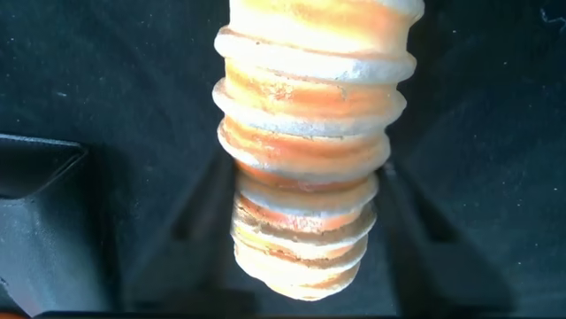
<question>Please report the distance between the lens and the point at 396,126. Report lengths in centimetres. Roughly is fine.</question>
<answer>12 centimetres</answer>
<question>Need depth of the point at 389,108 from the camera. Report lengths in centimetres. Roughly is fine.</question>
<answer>8 centimetres</answer>
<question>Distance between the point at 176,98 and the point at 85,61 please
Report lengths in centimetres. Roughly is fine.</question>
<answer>4 centimetres</answer>
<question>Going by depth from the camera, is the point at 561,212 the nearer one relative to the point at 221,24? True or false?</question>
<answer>false</answer>
